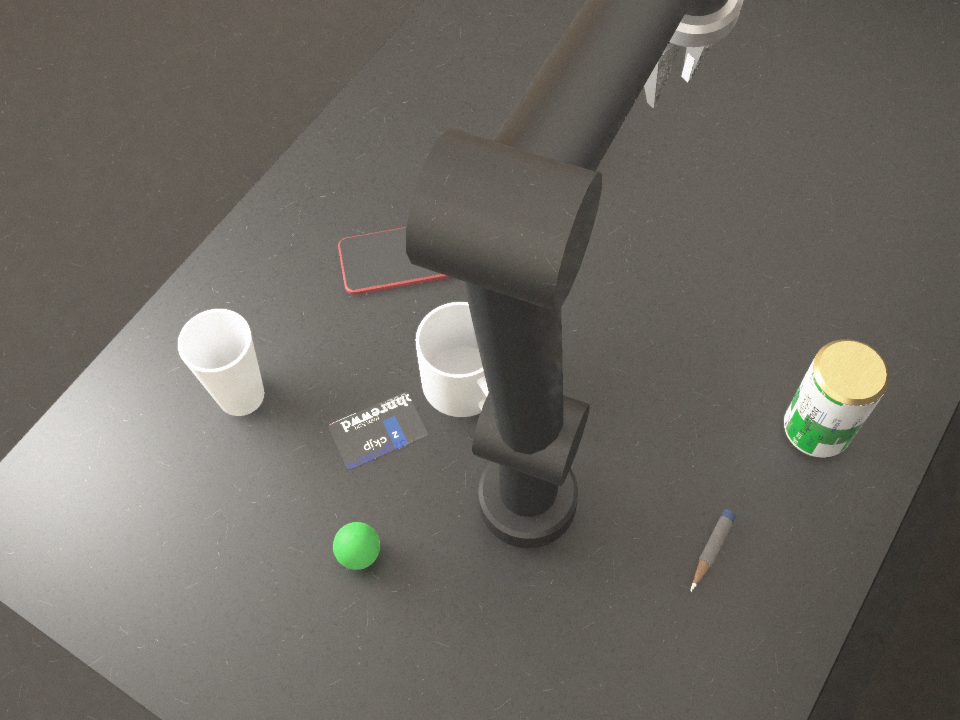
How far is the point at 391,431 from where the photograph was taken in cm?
104.7

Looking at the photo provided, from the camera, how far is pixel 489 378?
69.4 centimetres

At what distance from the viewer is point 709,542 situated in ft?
3.202

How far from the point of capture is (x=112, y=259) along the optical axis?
7.127 feet

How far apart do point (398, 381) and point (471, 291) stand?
52.2cm

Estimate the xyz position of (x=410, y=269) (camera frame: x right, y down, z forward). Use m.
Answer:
(-0.074, -0.096, 1.129)

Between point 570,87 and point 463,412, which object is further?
point 463,412

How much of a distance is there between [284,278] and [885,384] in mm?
611

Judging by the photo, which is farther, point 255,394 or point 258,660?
point 255,394

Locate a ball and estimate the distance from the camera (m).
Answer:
[356,545], 0.949 m

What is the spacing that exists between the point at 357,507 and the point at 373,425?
86 millimetres

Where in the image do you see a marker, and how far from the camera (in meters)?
(714, 545), 0.972 meters

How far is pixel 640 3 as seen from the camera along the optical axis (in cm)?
58.9

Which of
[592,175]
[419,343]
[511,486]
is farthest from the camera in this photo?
[419,343]

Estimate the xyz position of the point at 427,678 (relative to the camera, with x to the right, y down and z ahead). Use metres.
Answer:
(-0.046, 0.280, 0.933)

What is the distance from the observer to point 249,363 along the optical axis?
98.6 centimetres

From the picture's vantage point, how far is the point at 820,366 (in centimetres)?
93.5

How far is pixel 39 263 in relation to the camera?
217.1cm
